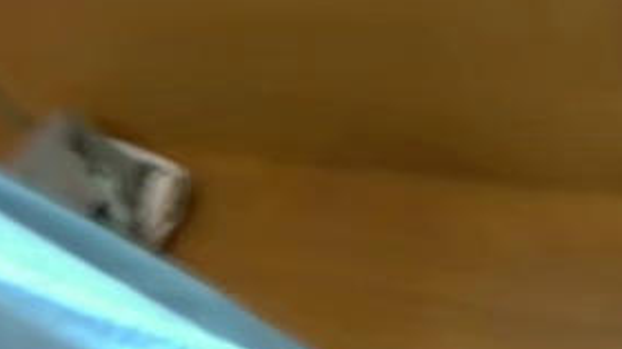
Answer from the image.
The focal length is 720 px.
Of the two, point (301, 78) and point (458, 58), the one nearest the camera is point (458, 58).
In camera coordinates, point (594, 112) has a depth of 25.5 in.
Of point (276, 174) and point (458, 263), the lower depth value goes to point (458, 263).
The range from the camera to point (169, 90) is 35.4 in.
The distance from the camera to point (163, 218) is 33.5 in.
